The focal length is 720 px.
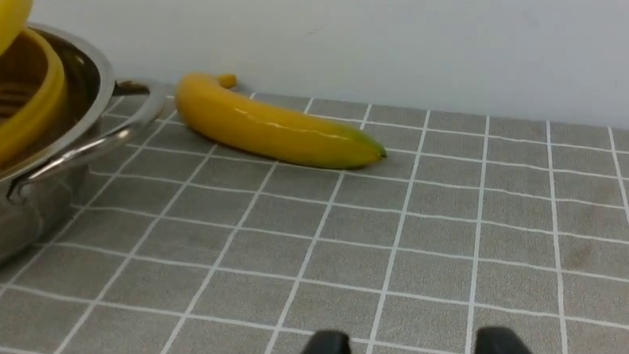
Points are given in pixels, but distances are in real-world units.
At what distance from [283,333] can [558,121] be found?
305 millimetres

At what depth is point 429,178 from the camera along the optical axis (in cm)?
46.9

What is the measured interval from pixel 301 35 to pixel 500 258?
0.253 metres

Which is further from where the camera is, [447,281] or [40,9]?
[40,9]

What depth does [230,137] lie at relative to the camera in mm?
498

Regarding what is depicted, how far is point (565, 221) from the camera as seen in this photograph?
1.382 feet

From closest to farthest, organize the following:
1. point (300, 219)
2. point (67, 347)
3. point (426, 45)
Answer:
point (67, 347), point (300, 219), point (426, 45)

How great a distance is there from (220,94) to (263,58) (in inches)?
3.41

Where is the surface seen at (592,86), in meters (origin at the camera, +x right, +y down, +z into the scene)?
(0.209, -0.069, 0.526)

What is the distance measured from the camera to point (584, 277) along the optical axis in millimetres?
376

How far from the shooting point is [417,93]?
563 millimetres

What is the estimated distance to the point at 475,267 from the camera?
0.388 meters

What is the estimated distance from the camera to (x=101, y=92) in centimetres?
40.2

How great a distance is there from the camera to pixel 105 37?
1.964ft

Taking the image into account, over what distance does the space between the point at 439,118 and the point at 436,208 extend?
12.9cm

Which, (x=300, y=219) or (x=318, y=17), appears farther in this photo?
(x=318, y=17)

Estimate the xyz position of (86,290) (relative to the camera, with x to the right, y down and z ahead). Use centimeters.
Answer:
(-11.7, 5.9, 38.9)

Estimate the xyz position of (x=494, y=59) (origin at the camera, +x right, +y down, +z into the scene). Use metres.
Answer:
(0.135, -0.088, 0.533)

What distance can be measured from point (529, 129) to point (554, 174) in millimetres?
65

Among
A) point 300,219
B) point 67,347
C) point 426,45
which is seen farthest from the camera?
point 426,45

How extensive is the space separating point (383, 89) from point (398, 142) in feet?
0.225

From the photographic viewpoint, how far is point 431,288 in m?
0.374

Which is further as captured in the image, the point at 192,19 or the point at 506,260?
the point at 192,19
